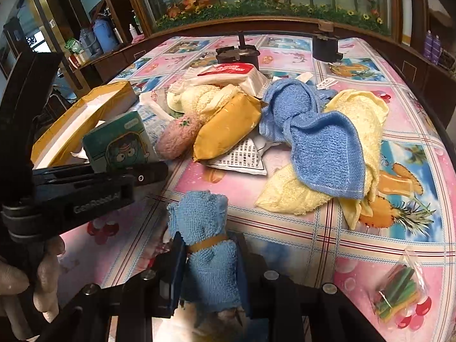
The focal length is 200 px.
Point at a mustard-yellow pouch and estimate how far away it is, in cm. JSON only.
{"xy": [237, 118], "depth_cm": 15.1}
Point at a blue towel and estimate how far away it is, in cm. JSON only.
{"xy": [326, 155], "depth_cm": 12.4}
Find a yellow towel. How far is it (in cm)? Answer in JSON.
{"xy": [284, 194], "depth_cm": 15.0}
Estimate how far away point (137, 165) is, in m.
0.152
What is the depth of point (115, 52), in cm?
119.4
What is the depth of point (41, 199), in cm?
6.9
